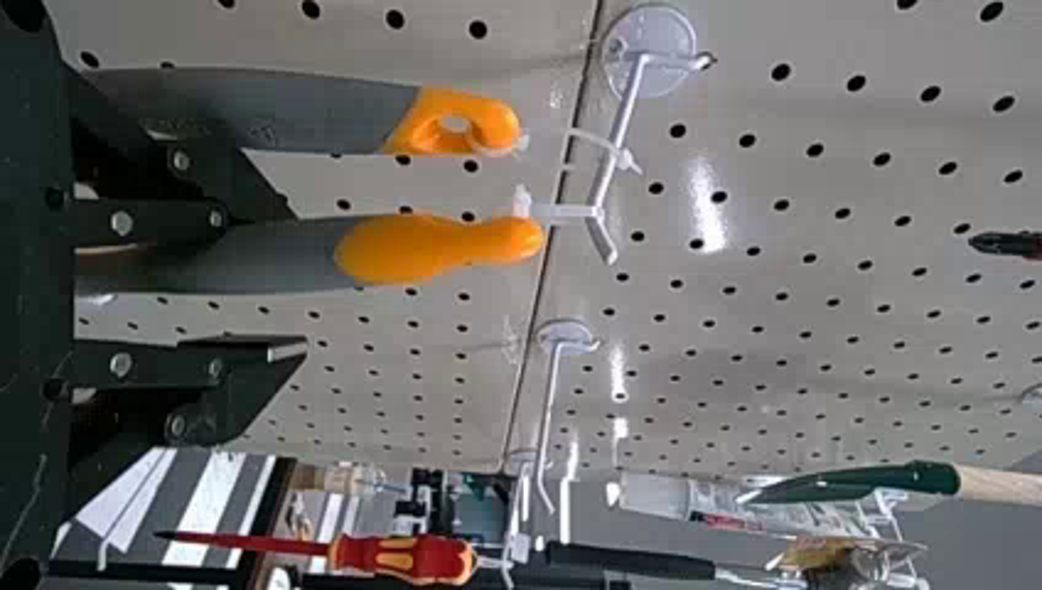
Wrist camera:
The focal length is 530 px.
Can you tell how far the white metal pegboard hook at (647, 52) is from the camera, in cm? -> Around 19.0 cm.
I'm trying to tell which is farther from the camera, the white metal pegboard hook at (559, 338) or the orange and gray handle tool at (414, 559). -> The orange and gray handle tool.
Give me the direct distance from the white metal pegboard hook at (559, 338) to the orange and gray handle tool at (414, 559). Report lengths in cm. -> Around 20.4 cm.
